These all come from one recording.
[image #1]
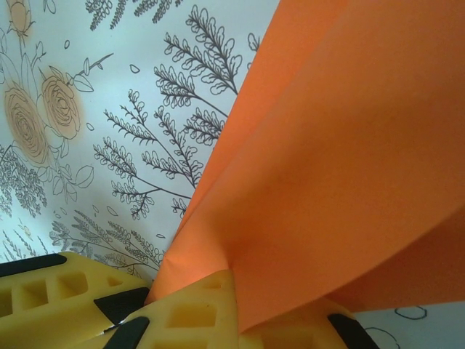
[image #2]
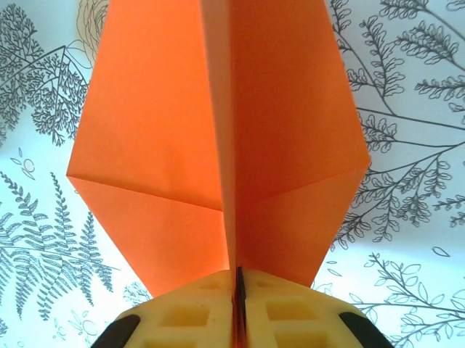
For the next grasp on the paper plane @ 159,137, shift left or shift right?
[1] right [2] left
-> [2]
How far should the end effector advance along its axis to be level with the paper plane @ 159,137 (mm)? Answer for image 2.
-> 8 millimetres.
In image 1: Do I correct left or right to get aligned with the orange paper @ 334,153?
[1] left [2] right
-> [2]
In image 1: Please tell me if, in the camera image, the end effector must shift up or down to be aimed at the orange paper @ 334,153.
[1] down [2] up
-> [2]
